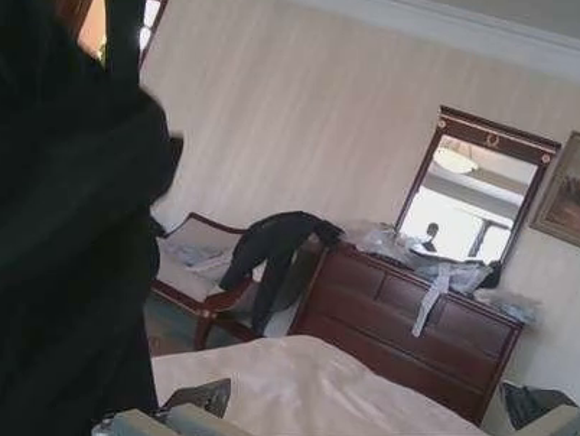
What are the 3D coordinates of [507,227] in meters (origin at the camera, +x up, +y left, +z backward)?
(-0.055, -1.288, -3.255)

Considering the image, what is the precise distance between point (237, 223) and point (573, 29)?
2.437 meters

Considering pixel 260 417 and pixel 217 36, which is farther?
pixel 217 36

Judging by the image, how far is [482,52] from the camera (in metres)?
3.523

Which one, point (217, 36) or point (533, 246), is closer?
point (533, 246)

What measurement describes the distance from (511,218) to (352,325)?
114.1 centimetres

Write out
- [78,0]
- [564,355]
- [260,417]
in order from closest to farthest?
[260,417] < [564,355] < [78,0]

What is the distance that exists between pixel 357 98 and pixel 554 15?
1.289 meters

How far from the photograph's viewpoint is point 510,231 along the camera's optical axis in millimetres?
3243

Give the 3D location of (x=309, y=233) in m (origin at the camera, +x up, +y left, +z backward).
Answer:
(-0.083, -0.107, -2.952)

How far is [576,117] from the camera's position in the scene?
3.237m

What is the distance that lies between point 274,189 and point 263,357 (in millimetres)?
2708

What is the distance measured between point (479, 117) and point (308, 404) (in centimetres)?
274.7

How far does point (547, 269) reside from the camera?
10.401 feet

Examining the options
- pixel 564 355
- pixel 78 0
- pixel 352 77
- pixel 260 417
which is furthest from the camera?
pixel 78 0

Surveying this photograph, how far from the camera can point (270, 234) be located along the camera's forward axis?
3.008m

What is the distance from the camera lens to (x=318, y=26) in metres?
4.019

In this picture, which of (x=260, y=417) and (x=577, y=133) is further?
(x=577, y=133)

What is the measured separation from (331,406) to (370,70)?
3.027 metres

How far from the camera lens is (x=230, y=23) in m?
4.317

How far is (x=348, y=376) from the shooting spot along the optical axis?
1.462 m

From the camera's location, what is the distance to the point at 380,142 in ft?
12.153

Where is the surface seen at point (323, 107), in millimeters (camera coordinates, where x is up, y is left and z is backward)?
(745, -239, -3905)
